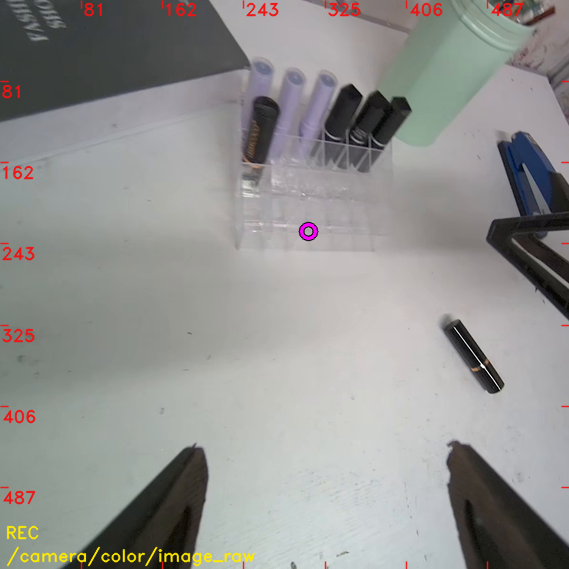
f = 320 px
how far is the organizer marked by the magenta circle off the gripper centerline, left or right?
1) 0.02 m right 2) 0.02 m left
2
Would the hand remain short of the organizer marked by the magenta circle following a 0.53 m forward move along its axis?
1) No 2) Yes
1
